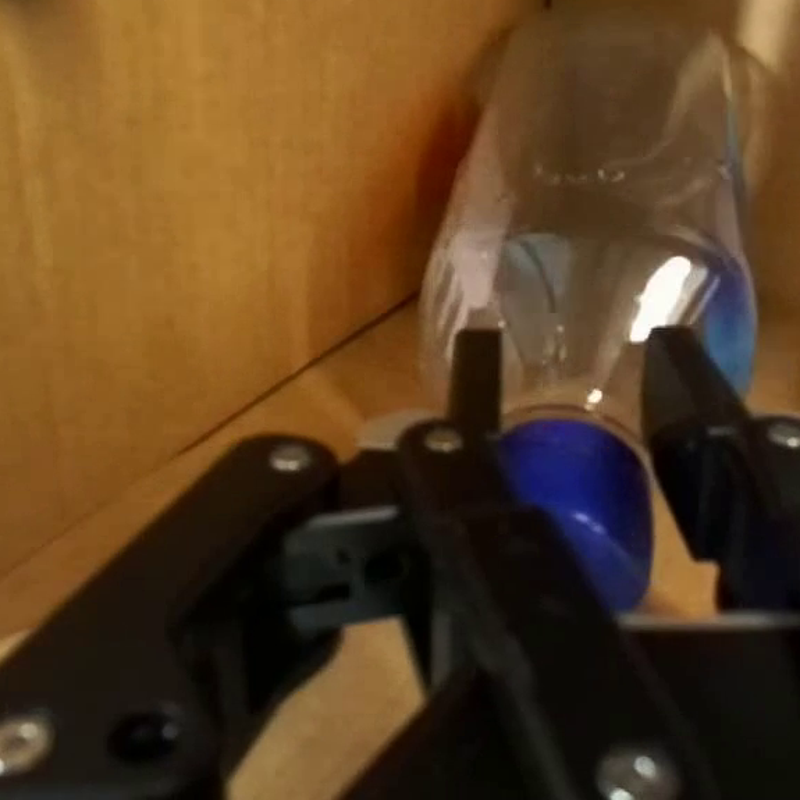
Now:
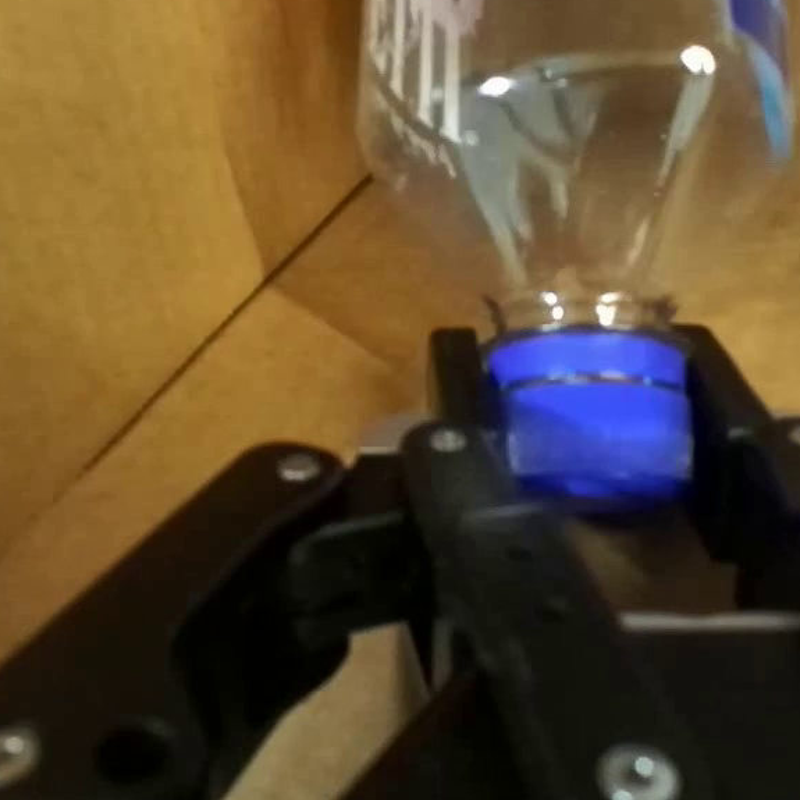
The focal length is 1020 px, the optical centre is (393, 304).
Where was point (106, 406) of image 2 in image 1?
[203, 408]
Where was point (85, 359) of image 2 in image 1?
[198, 365]
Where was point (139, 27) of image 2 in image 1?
[290, 121]
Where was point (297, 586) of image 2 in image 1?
on the gripper
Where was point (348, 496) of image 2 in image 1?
on the gripper
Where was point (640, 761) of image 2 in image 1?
on the gripper
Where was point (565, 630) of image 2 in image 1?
on the gripper
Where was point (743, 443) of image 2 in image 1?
on the gripper
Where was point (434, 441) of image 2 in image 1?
on the gripper
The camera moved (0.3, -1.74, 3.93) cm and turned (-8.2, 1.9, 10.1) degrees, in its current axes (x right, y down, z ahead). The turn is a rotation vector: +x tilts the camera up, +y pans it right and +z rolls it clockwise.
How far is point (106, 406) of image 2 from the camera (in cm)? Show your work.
Match in image 1: (203, 408)
Lens distortion: small
Without the rotation = (203, 408) rotated by (8.2, -1.9, -10.1) degrees = (178, 297)
Parallax in y = 297 − 406 = -109 px
Pixels from centre = 297 − 304 = -7 px
Depth = (focal length × move down − pixels from centre × move ahead) / parallax = (1020 × (-1.74) − (-7) × 3.93) / (-109) = (-1774.8 − (-27.51)) / (-109) = -1747.29 / (-109) = 16.0 cm
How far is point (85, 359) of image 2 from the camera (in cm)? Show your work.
Match in image 1: (198, 365)
Lens distortion: small
Without the rotation = (198, 365) rotated by (8.2, -1.9, -10.1) degrees = (164, 256)
Parallax in y = 256 − 359 = -103 px
Pixels from centre = 256 − 304 = -48 px
Depth = (focal length × move down − pixels from centre × move ahead) / parallax = (1020 × (-1.74) − (-48) × 3.93) / (-103) = (-1774.8 − (-188.64)) / (-103) = -1586.16 / (-103) = 15.4 cm
